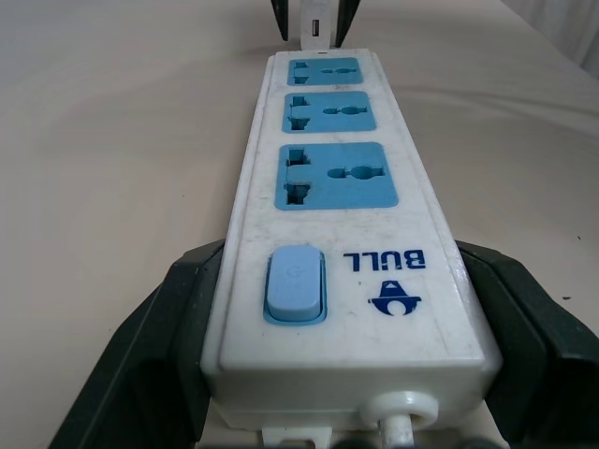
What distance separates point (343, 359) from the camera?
6.6 cm

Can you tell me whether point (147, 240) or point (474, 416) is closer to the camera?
Point (474, 416)

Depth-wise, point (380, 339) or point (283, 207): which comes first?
Point (380, 339)

